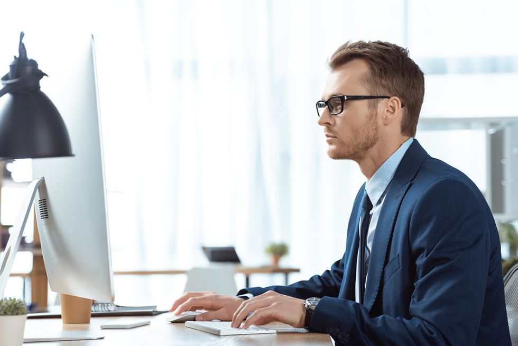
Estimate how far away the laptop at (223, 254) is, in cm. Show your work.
Edge pixels: (201, 247), (240, 262)
Real size ≈ 16.2 cm
Size in pixels = sqrt((240 - 201)^2 + (262 - 247)^2) = 42 px
Focal length ≈ 1140 px
Distance from the camera = focal length * real size / size in pixels = 1140 * 16.2 / 42 = 439.7 cm
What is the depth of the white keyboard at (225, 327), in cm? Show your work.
Edge pixels: (189, 328), (270, 328)
Real size ≈ 14.8 cm
Size in pixels = 270 - 189 = 81 px
Distance from the camera = focal length * real size / size in pixels = 1140 * 14.8 / 81 = 208.3 cm
